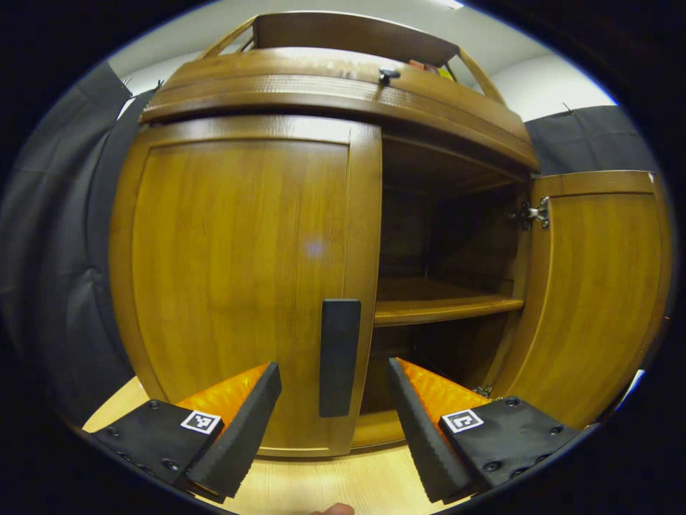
Q: If I'm looking through this camera, how far away is the surface at 427,391? Answer in a sentence.
A: The picture puts the surface at 427,391 at a depth of 96 millimeters.
Q: Order the surface at 464,288 and the surface at 287,160 by distance to the camera: which is closest? Answer in a sentence.
A: The surface at 464,288 and the surface at 287,160 differ in depth, and the closer of them is the surface at 287,160.
Q: As seen in the photo, which lies farther from the camera: the surface at 259,415 or the surface at 306,306? Answer in a sentence.
A: In this photo, of the surface at 259,415 and the surface at 306,306, the more distant one is the surface at 306,306.
Q: hey which is further back, the surface at 134,274 or the surface at 395,251
Answer in a sentence.
A: Between the surface at 395,251 and the surface at 134,274, the one that lies farther from the camera is the surface at 395,251.
Q: need distance the surface at 259,415 to the surface at 427,391
Answer in a sentence.
A: distance from the surface at 259,415 to the surface at 427,391 is roughly 90 millimeters
